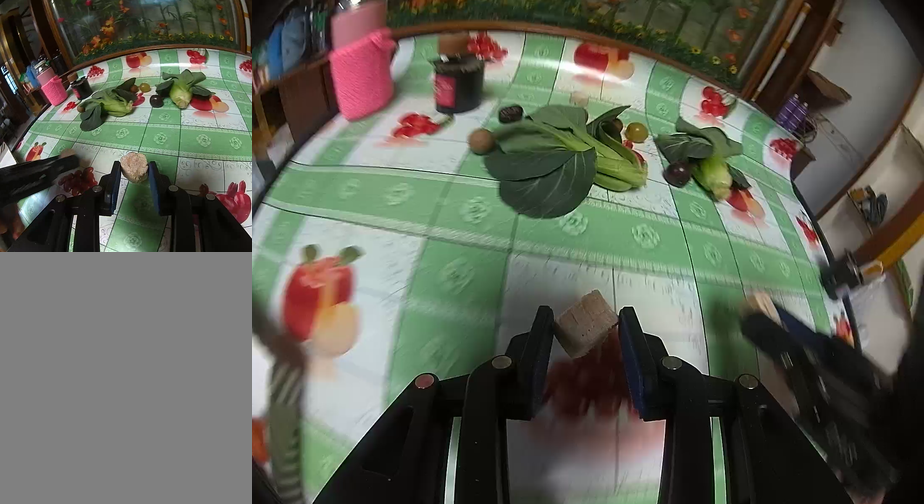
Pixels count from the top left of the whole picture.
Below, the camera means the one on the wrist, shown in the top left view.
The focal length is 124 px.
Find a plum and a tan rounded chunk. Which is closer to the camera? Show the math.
Plum: at (156, 101), depth ≈ 23.5 cm
Tan rounded chunk: at (134, 168), depth ≈ 11.1 cm
Compare the depths: 11.1 < 23.5
Closer: tan rounded chunk
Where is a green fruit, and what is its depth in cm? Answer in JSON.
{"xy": [144, 87], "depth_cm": 28.6}
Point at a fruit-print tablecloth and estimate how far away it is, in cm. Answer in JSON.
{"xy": [191, 139], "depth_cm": 17.2}
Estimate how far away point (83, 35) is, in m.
0.89
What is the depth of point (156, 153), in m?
0.17
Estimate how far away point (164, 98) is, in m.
0.26
